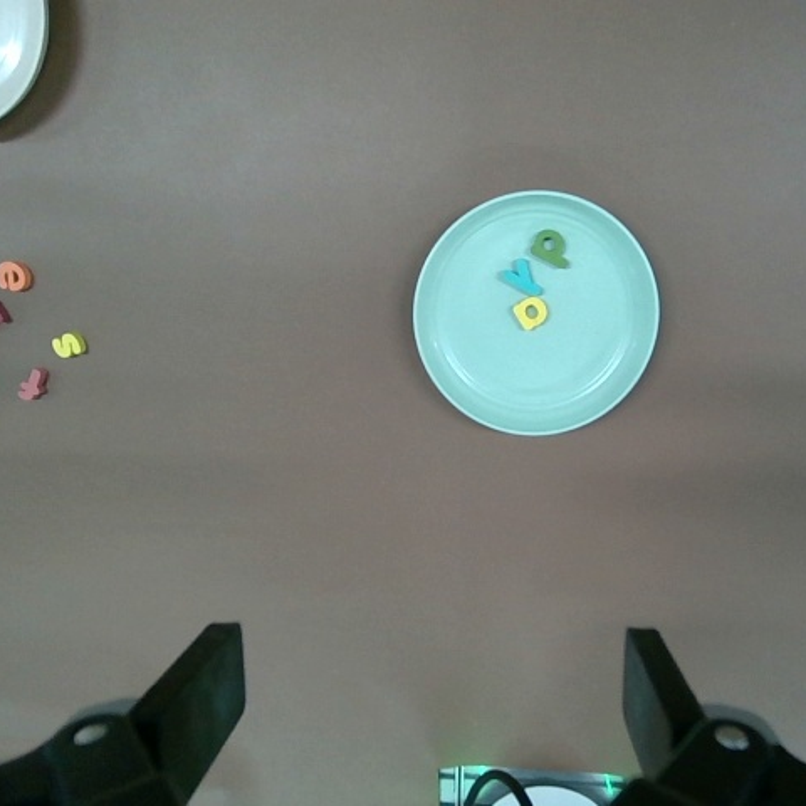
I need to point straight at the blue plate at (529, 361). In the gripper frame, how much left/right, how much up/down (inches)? 2.2 in to the right, then 2.0 in up
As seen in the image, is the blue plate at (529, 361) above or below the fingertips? above
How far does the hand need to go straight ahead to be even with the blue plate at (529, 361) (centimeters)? 40.4 cm
